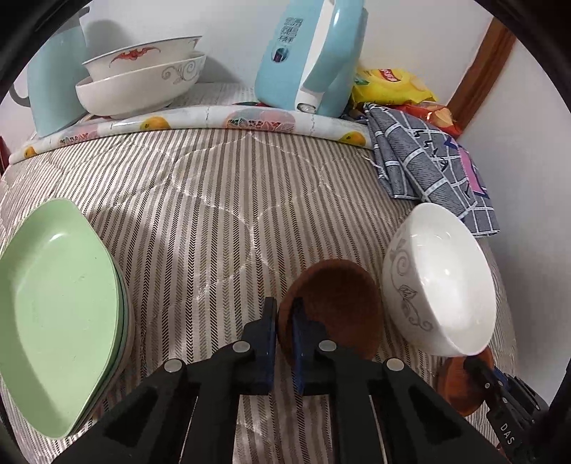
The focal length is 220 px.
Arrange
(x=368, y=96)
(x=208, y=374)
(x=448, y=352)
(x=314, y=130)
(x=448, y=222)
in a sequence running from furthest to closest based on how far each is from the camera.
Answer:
(x=368, y=96), (x=314, y=130), (x=448, y=222), (x=448, y=352), (x=208, y=374)

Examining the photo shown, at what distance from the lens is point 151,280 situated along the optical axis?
0.419 feet

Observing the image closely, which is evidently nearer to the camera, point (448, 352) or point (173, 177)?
point (448, 352)

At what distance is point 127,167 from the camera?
0.17 m

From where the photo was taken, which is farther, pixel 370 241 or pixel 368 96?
pixel 368 96

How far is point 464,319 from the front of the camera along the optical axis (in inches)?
5.20

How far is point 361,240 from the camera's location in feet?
0.61

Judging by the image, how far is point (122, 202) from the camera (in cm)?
15.0

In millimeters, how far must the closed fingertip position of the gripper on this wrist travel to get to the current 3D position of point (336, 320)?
38

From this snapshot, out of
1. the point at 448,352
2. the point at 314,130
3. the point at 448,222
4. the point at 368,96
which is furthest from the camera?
the point at 368,96

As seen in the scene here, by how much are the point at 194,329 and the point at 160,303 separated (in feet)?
0.09

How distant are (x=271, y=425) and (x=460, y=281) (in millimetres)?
192

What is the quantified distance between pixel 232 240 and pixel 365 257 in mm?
111

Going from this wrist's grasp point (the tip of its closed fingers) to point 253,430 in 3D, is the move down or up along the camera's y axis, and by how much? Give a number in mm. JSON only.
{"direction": "down", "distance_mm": 74}

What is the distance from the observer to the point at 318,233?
0.18 m

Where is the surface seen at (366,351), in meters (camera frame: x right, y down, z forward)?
(0.053, 0.064, 0.120)

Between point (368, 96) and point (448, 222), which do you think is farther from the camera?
point (368, 96)

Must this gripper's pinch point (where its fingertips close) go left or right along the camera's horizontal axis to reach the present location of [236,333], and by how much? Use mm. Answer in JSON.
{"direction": "left", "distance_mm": 28}

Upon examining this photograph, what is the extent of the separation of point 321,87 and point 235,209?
18.2cm

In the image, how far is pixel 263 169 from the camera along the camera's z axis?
7.98 inches

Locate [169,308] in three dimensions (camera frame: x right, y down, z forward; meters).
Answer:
(-0.072, 0.038, 0.123)

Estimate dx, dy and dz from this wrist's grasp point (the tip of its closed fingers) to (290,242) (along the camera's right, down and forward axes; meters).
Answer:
(0.007, -0.039, 0.038)

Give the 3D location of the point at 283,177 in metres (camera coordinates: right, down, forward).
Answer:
(0.002, -0.068, 0.203)

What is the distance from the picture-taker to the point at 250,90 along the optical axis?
11.92 inches

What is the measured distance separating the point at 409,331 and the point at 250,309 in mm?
105

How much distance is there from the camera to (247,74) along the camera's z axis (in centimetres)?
30.8

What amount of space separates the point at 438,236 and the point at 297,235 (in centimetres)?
12.7
